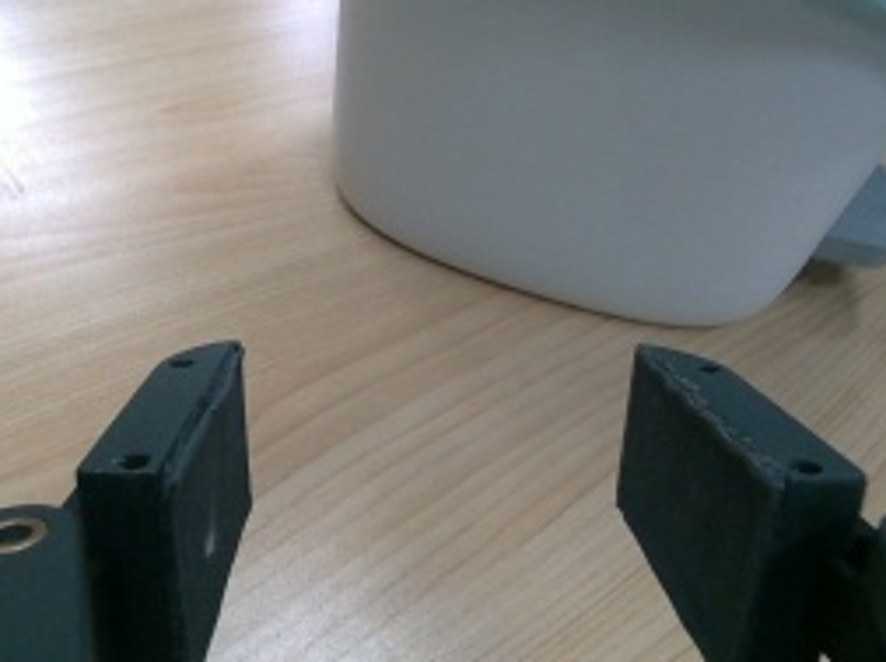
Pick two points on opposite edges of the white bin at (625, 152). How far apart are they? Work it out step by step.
Real span: about 17.2 cm
Opposite edges: (337, 159), (884, 159)
Span in the image = 884 - 337 = 547 px
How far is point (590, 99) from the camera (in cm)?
20.9
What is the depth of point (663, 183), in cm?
22.1
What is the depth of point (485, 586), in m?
0.186
